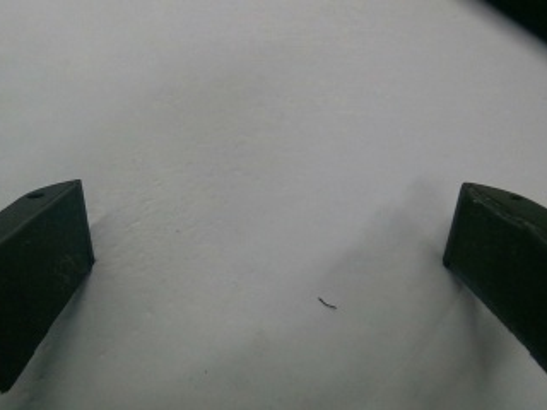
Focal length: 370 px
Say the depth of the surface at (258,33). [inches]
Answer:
5
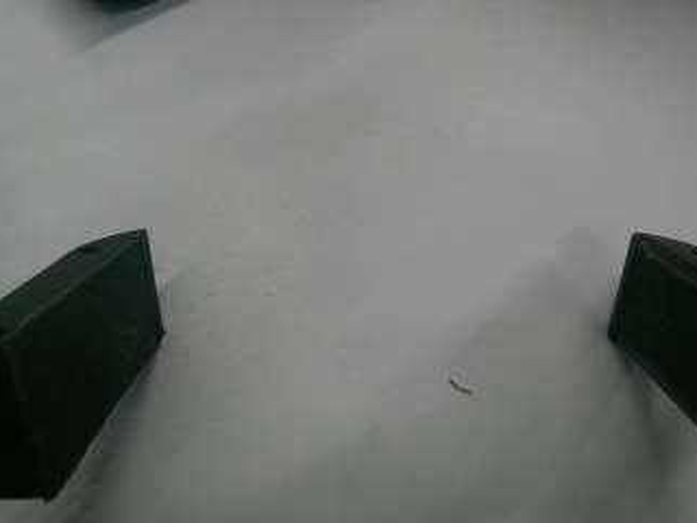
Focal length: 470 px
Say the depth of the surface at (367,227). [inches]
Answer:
4
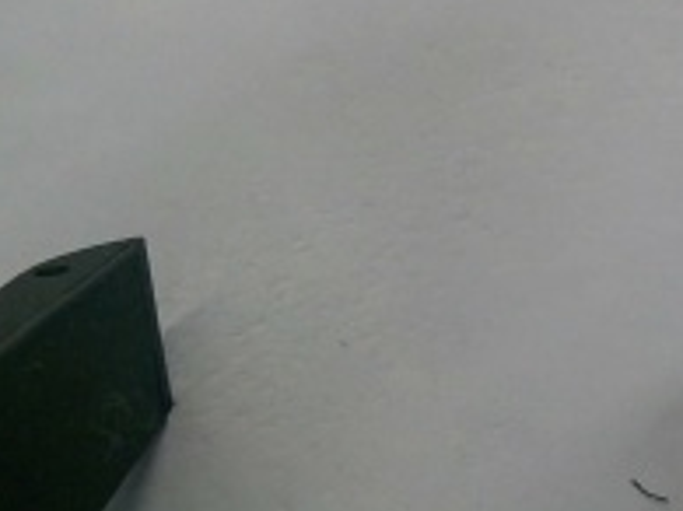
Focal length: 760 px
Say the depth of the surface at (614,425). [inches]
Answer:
4
